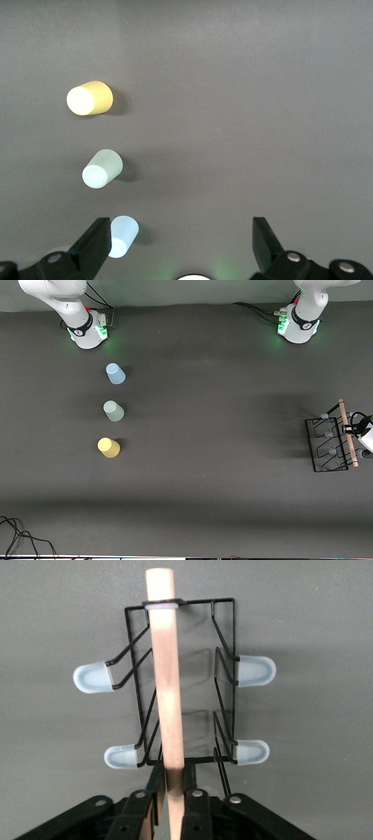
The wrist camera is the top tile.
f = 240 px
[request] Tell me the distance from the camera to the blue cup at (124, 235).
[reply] approx. 588 millimeters
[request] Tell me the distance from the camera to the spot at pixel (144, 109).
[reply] approx. 571 millimeters
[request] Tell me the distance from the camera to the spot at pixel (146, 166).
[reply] approx. 611 millimeters
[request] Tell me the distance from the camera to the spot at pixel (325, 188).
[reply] approx. 610 millimeters
